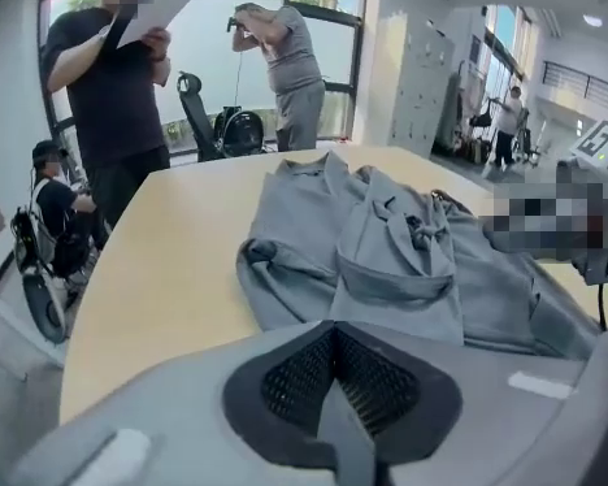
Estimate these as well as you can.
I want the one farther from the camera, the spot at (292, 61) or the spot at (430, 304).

the spot at (292, 61)

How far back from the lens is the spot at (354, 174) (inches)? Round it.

17 in

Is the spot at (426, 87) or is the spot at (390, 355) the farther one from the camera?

the spot at (426, 87)

